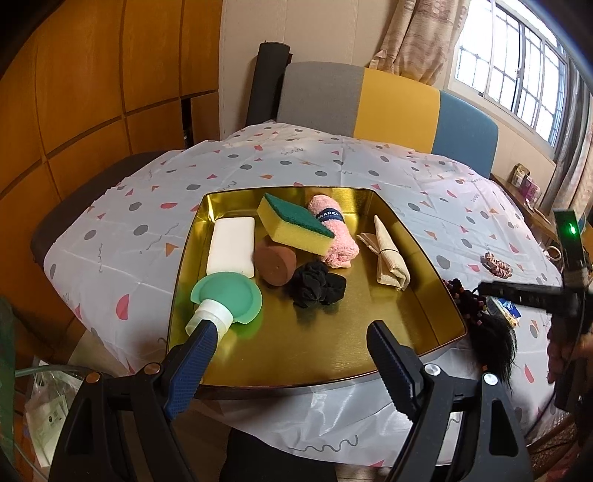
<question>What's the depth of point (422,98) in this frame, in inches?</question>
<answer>28.1</answer>
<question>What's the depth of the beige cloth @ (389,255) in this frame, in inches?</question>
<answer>10.2</answer>
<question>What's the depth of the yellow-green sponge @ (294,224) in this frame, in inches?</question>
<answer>9.2</answer>
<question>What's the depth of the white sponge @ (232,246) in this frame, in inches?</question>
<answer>11.0</answer>
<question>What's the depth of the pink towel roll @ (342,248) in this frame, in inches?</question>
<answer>10.6</answer>
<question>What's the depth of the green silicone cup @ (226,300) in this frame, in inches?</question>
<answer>8.2</answer>
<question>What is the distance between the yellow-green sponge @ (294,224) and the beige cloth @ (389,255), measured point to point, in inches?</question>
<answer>4.9</answer>
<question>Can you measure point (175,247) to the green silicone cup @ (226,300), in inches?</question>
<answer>6.0</answer>
